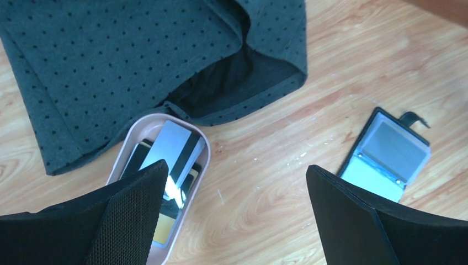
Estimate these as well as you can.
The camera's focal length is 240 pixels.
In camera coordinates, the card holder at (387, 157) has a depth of 343 mm.
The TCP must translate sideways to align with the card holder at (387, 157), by 215 mm to the right.
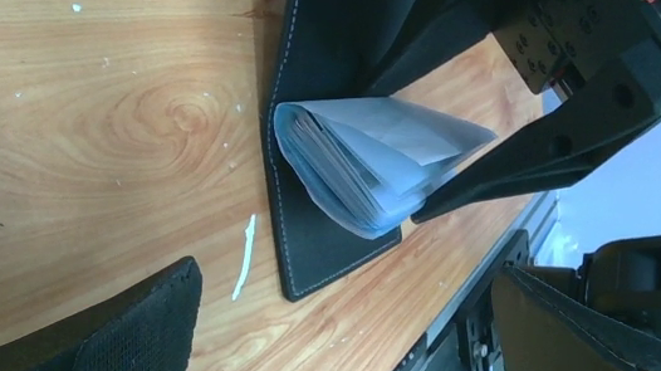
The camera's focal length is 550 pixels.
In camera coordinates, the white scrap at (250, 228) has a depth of 213 mm.
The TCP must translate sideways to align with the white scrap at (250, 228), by 40 mm to the left.
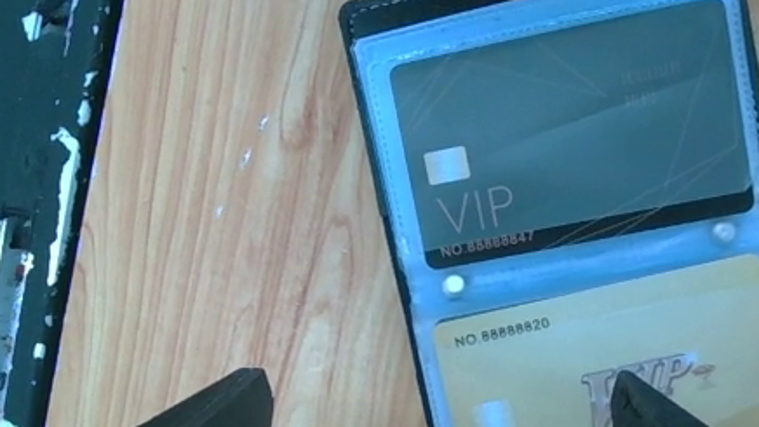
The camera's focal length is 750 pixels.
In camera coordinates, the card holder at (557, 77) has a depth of 189 mm.
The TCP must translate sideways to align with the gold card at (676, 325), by 60 mm to the right.
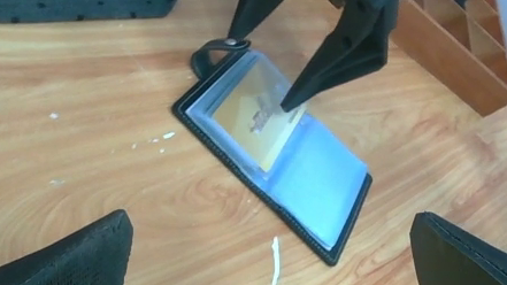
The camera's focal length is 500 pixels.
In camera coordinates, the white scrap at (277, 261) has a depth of 326 mm.
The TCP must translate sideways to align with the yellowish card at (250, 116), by 19 mm to the left.
